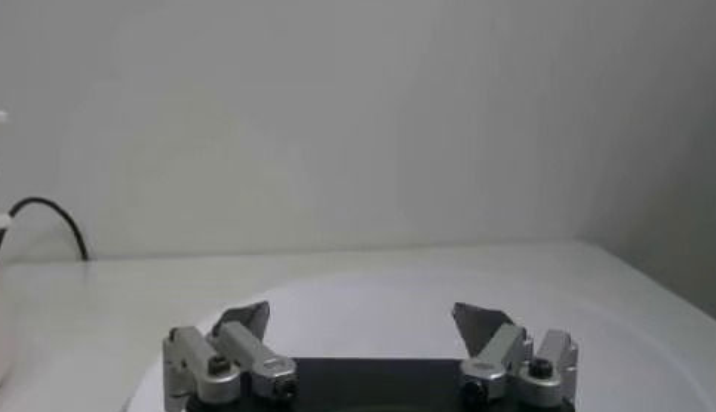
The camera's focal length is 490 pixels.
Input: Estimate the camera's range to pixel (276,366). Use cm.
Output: 14.9
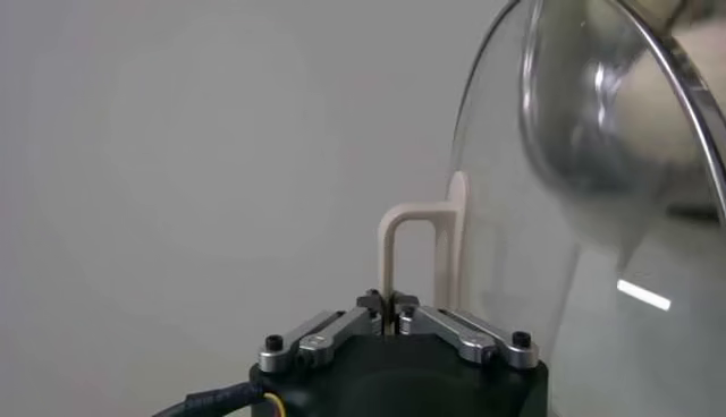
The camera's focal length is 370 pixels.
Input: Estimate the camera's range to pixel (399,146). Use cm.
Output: 56.1
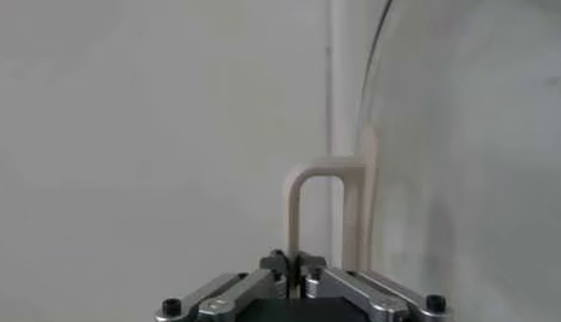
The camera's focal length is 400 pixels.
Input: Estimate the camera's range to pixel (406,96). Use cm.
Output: 27.6
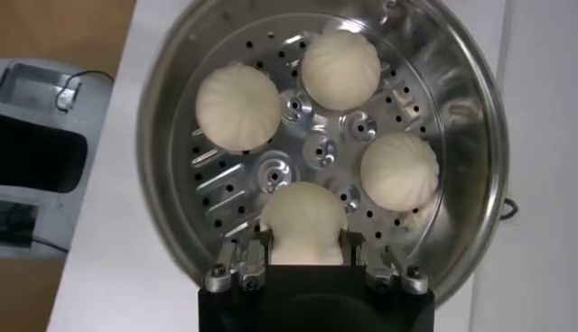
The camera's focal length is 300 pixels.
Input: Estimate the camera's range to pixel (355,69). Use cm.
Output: 26.0
